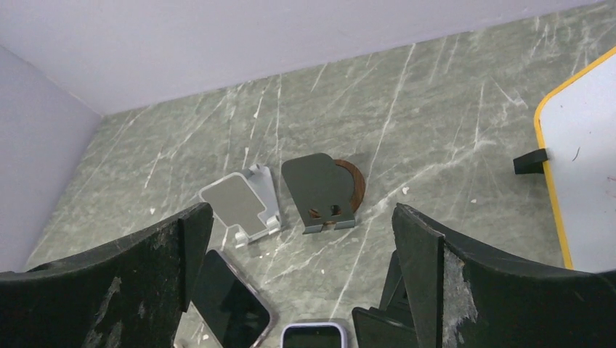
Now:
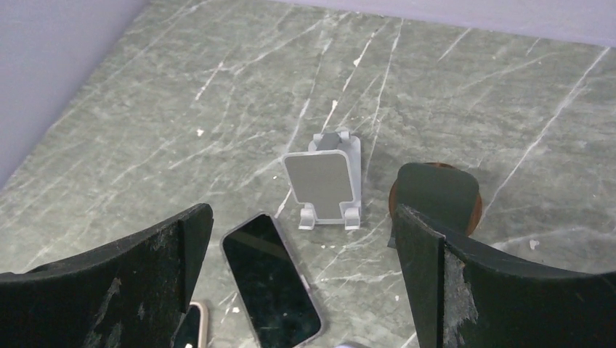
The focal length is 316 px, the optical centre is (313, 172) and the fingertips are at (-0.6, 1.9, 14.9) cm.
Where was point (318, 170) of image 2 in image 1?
[228, 194]
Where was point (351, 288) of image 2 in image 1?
[289, 279]
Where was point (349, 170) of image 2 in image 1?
[249, 185]
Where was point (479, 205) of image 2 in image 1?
[361, 179]
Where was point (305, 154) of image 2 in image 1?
[213, 185]
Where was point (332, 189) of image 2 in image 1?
[246, 206]
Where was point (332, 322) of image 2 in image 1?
[280, 312]
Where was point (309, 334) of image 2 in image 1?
[262, 329]
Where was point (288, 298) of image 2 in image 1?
[241, 306]
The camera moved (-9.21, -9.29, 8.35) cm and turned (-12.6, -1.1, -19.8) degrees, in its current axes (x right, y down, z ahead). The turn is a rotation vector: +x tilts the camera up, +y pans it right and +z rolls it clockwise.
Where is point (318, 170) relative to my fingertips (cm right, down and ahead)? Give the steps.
Same point in image 1: (228, 194)
Lens distortion: small
Without the rotation = (228, 194) rotated by (12.6, 1.1, 19.8) degrees = (242, 96)
Parallax in x = 242 - 318 = -76 px
Pixels from centre = 242 - 313 = -71 px
Depth = (focal length * move right - pixels from centre * move ahead) / parallax = (316 * (-9.21) - (-71) * 8.35) / (-76) = (-2910.36 - (-592.85)) / (-76) = -2317.51 / (-76) = 30.5 cm
Right of the camera = (x - centre x) * depth / focal length = (318 - 313) * 30.5 / 316 = 0.5 cm
Down from the camera = (y - centre y) * depth / focal length = (170 - 172) * 30.5 / 316 = -0.2 cm
From the fingertips = (right, down, depth) - fingertips = (0.5, -0.2, 30.5) - (-0.6, 1.9, 14.9) = (1.1, -2.1, 15.6) cm
Between the fingers? no
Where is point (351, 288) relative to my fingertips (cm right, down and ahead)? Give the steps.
Same point in image 1: (289, 279)
Lens distortion: small
Without the rotation = (289, 279) rotated by (12.6, 1.1, 19.8) degrees = (274, 194)
Parallax in y = 194 - 288 = -94 px
Pixels from centre = 194 - 172 = 22 px
Depth = (focal length * move down - pixels from centre * move ahead) / parallax = (316 * (-9.29) - 22 * 8.35) / (-94) = (-2935.64 - 183.7) / (-94) = -3119.34 / (-94) = 33.2 cm
Right of the camera = (x - centre x) * depth / focal length = (351 - 313) * 33.2 / 316 = 4.0 cm
Down from the camera = (y - centre y) * depth / focal length = (288 - 172) * 33.2 / 316 = 12.2 cm
From the fingertips = (right, down, depth) - fingertips = (4.0, 12.2, 33.2) - (-0.6, 1.9, 14.9) = (4.6, 10.3, 18.3) cm
Between the fingers? no
